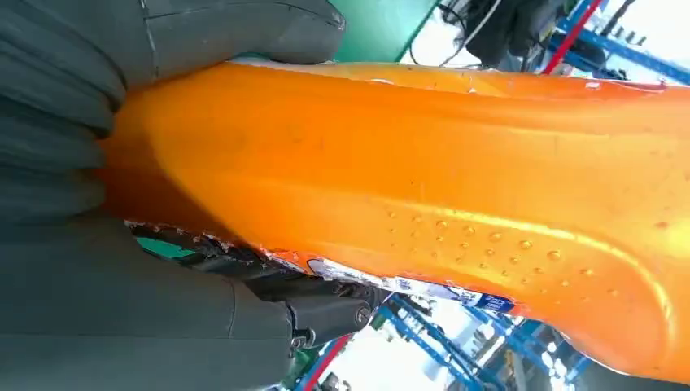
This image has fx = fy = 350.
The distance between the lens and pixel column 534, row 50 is 82.6 cm.
